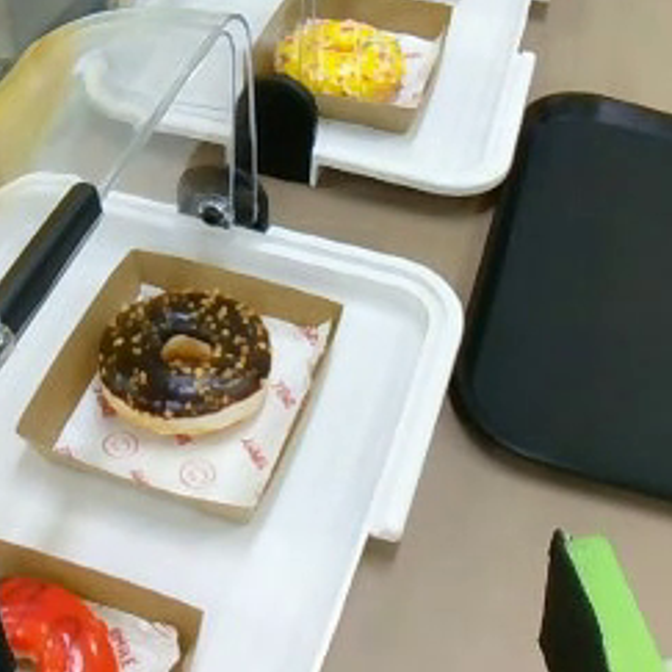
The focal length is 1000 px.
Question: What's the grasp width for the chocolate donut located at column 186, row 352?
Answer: 8.9 centimeters

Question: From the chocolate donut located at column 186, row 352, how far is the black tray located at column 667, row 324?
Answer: 29.7 centimeters or so.

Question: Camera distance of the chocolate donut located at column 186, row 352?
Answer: Estimated at 53.1 centimeters.

